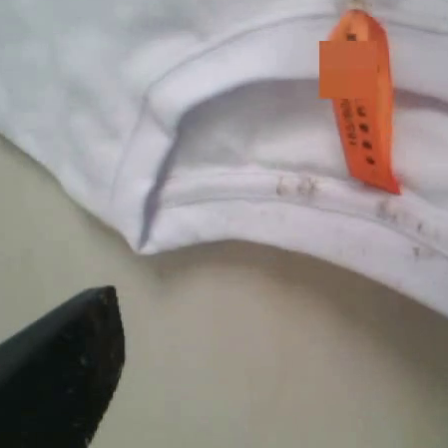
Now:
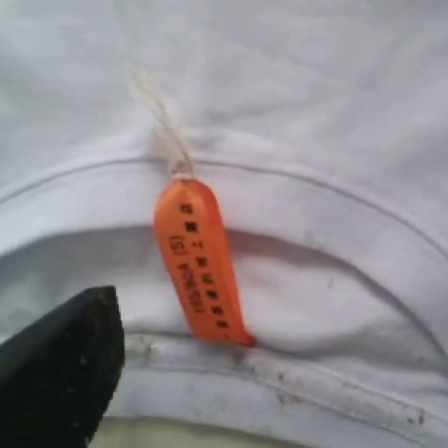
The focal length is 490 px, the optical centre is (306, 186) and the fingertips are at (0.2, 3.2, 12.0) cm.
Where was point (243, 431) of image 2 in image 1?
[376, 280]
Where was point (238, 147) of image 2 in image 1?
[420, 8]
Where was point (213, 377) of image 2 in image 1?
[359, 221]
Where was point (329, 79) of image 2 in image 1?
out of view
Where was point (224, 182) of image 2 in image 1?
[401, 41]
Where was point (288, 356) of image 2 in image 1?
[430, 211]
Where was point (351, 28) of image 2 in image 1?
out of view
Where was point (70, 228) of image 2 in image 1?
[266, 77]
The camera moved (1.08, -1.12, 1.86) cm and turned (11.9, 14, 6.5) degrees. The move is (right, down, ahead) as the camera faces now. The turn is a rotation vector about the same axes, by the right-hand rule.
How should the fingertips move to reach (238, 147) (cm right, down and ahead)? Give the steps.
Same point in image 1: (420, 8)
Lens distortion: small
Corrected for the turn = (420, 8) rotated by (-11.9, -14, -6.5) degrees = (282, 115)
Disparity in x = 282 - 238 = 44 px
Pixels from centre = 282 - 306 = -24 px
Depth = (focal length · move right - pixels from centre · move ahead) / disparity = (490 · 1.08 - (-24) · 1.86) / 44 = (529.2 - (-44.64)) / 44 = 573.84 / 44 = 13.0 cm
Right of the camera = (x - centre x) · depth / focal length = (238 - 306) · 13.0 / 490 = -1.8 cm
Down from the camera = (y - centre y) · depth / focal length = (147 - 186) · 13.0 / 490 = -1.0 cm
Offset = (right, down, depth) - fingertips = (-1.8, -1.0, 13.0) - (0.2, 3.2, 12.0) = (-2.0, -4.2, 1.0) cm
If I closed now, would that point be between the fingertips? no
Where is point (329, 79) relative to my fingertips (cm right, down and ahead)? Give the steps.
Same point in image 1: out of view, so can't triangulate
Depth by eye ≈ 13.3 cm
Right of the camera = (x - centre x) · depth / focal length = (329 - 306) · 13.3 / 490 = 0.6 cm
Down from the camera = (y - centre y) · depth / focal length = (79 - 186) · 13.3 / 490 = -2.9 cm
Offset = (right, down, depth) - fingertips = (0.6, -2.9, 13.3) - (0.2, 3.2, 12.0) = (0.4, -6.1, 1.3) cm
If I closed now, would that point be between the fingertips? no
